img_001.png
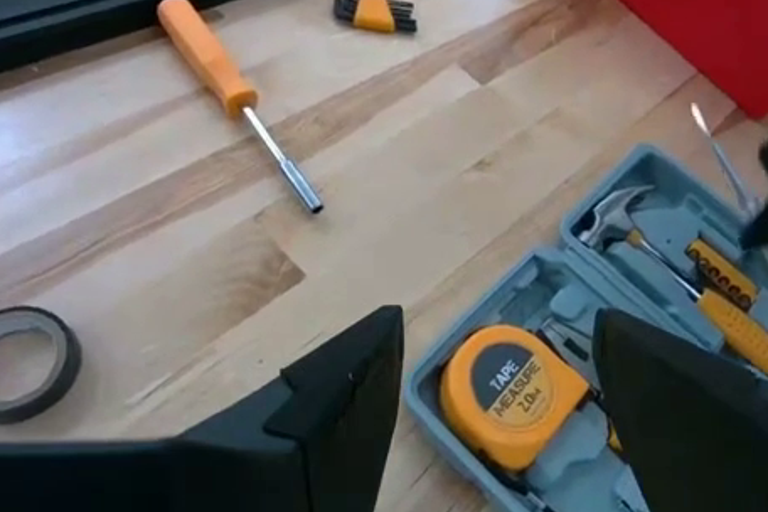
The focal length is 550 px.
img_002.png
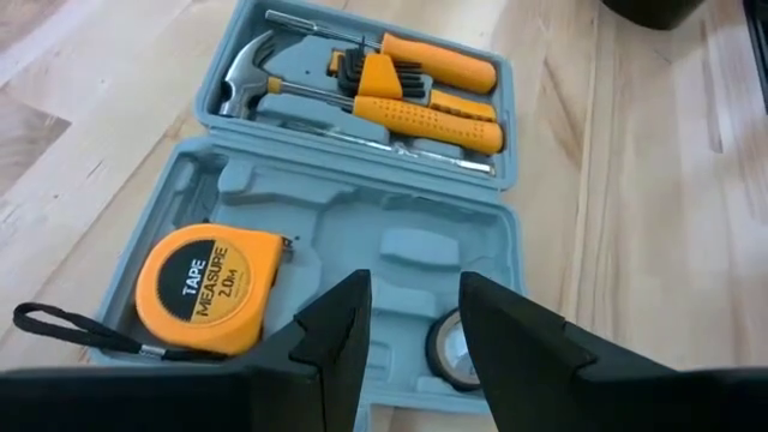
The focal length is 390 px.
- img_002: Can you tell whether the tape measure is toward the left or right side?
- left
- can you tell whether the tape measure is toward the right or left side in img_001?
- right
